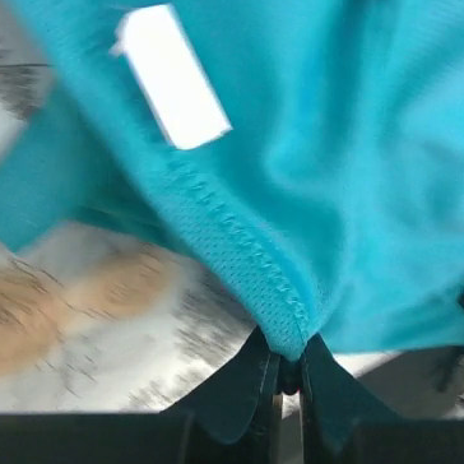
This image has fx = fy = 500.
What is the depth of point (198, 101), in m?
0.115
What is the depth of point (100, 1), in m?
0.110
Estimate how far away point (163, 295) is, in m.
0.181
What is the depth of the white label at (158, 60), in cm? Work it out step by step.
Physical span ≈ 3.2 cm
Edges: (134, 12), (202, 145)
Apparent span = √((202 - 134)² + (145 - 12)²) = 149 px
Distance from the camera = focal length × physical span / apparent span = 500 × 3.2 / 149 = 10.7 cm
